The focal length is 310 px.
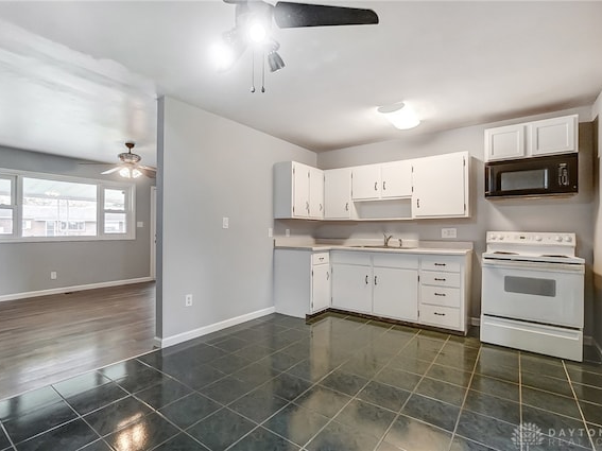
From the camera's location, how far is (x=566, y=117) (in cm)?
299

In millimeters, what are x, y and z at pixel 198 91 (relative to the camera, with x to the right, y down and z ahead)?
(-949, -1226, 2830)

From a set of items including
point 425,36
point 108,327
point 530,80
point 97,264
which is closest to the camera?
point 425,36

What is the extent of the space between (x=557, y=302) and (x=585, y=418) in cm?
119

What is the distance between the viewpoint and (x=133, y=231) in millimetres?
6258

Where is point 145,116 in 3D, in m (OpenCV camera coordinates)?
(-1.78, -1.25, 3.52)

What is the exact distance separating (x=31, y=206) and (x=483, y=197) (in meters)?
6.66

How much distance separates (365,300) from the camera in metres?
3.91

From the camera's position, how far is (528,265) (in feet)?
9.70

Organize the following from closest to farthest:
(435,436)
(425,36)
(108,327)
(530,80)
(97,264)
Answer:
(435,436) → (425,36) → (530,80) → (108,327) → (97,264)

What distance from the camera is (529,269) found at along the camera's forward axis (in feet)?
9.72

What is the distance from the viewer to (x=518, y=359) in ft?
9.12

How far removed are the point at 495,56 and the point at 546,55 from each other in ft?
1.15

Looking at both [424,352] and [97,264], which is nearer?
[424,352]

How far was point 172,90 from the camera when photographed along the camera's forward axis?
2.81 meters

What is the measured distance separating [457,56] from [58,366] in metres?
3.91

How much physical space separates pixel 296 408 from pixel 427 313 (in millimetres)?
2123

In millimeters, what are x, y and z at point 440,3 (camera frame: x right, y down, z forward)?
(769, -1232, 1766)

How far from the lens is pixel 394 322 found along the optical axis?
3.75 m

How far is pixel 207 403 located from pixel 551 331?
295 cm

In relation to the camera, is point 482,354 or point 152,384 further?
point 482,354

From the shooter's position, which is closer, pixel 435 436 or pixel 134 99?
pixel 435 436

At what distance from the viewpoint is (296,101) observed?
3079 mm
